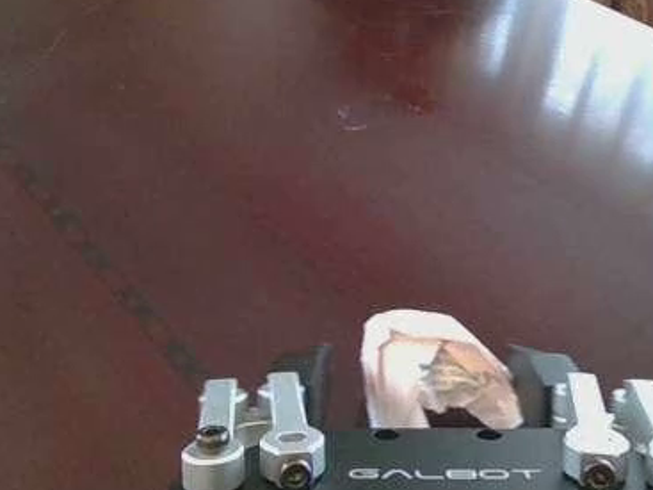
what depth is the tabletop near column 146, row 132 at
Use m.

The camera is 0.317 meters from the tabletop near column 146, row 132.

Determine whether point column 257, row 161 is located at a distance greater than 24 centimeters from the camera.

Yes

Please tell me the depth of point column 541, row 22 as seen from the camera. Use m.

It's about 0.426 meters away.

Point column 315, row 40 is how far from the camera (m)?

It's about 0.390 meters away.

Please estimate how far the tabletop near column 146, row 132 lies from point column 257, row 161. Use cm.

They're about 5.3 centimeters apart.

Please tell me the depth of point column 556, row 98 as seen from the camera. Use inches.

The depth is 14.1 inches.

